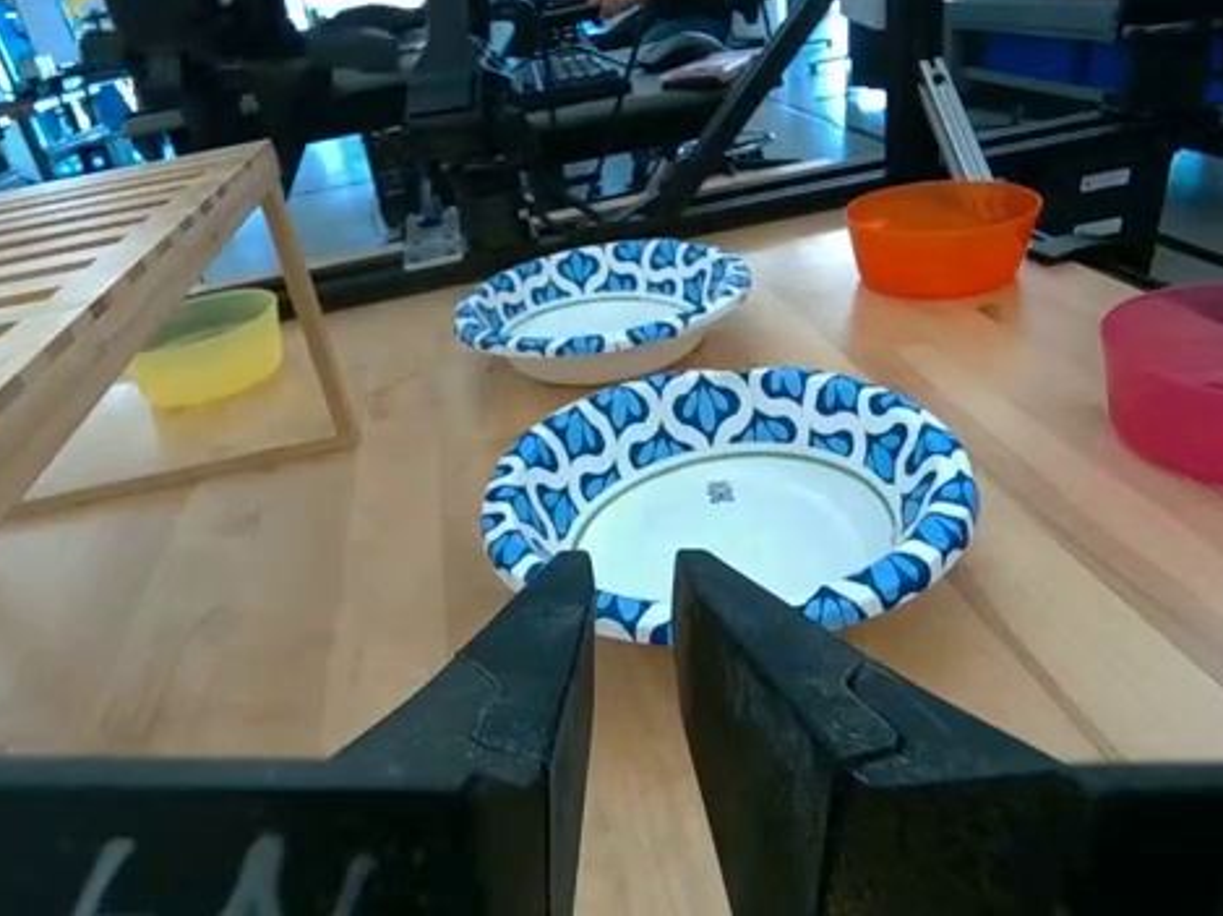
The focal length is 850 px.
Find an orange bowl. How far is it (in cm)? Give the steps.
Position in the image: (968, 259)
Edges: (854, 241), (1028, 241)
Size in pixels = 1028 - 854 = 174 px
Physical size ~ 10.2 cm
Distance from the camera = focal length * physical size / size in pixels = 850 * 10.2 / 174 = 49.8 cm
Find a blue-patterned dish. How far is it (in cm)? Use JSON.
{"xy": [778, 468], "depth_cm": 37.7}
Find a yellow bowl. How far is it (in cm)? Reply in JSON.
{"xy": [209, 356], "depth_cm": 55.1}
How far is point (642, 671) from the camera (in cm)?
30.2
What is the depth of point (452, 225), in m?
0.738
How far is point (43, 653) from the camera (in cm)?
37.0
